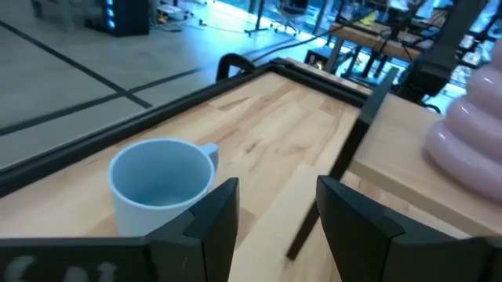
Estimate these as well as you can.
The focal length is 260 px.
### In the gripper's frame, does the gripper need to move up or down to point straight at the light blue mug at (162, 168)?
To aim directly at the light blue mug at (162, 168), the end effector must shift, in its own frame, down.

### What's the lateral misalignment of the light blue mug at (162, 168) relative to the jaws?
The sideways correction needed to align the end effector with the light blue mug at (162, 168) is 10 cm left.

